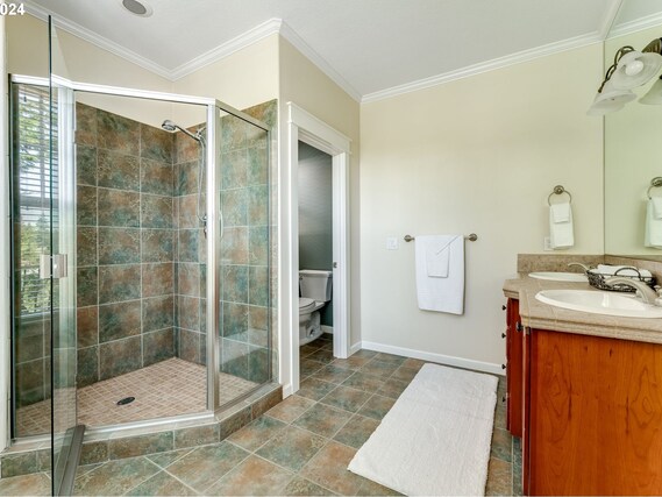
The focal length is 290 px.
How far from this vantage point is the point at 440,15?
6.12 ft

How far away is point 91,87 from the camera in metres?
1.75

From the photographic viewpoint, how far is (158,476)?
1396 mm

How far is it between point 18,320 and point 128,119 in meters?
1.67

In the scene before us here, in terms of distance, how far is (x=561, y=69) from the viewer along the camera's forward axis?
210cm

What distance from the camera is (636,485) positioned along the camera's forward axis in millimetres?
843

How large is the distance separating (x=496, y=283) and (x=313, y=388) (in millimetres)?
1668

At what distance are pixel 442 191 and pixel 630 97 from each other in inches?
49.7

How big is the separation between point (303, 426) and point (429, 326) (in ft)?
4.75

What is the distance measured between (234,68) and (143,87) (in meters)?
0.89

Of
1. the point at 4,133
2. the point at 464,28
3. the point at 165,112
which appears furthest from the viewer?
the point at 165,112

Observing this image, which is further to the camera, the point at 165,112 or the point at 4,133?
the point at 165,112

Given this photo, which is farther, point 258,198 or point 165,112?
point 165,112

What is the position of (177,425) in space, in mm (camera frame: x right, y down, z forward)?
(-811, 943, 1608)

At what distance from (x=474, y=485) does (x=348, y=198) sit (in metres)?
2.18

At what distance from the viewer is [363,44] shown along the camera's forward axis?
218 centimetres

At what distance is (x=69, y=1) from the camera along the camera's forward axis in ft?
6.16

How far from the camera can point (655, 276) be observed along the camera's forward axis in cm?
135

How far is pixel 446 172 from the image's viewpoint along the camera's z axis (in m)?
2.53

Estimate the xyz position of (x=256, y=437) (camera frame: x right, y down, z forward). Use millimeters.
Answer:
(-409, 1053, 1664)

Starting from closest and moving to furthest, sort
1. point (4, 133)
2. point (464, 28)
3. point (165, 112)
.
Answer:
1. point (4, 133)
2. point (464, 28)
3. point (165, 112)

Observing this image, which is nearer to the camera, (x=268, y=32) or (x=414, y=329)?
(x=268, y=32)

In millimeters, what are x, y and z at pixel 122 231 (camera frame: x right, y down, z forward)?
(-1630, -137, 2400)
